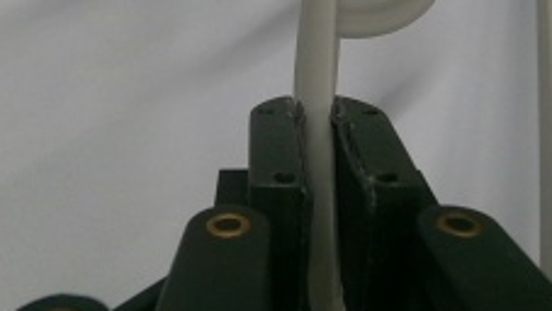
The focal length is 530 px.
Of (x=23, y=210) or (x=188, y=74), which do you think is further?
(x=188, y=74)

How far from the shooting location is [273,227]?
0.077m

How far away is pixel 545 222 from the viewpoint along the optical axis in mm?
176

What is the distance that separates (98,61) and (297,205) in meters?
0.124

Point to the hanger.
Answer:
[317,27]

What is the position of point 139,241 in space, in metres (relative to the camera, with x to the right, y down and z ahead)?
(-0.040, 0.025, 0.155)

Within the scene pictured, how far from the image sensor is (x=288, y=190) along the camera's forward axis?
0.076 meters

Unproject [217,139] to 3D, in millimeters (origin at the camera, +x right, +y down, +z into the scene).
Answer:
(-19, -5, 171)

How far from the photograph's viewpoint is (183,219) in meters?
0.159

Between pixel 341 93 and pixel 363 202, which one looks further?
pixel 341 93

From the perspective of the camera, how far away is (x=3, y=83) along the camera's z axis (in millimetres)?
168

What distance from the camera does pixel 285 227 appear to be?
0.077 m

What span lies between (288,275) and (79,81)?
0.123m

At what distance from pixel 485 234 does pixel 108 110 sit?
5.14 inches

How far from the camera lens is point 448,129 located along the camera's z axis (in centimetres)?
18.5

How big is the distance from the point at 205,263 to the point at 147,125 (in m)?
0.113

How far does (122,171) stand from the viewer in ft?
0.533
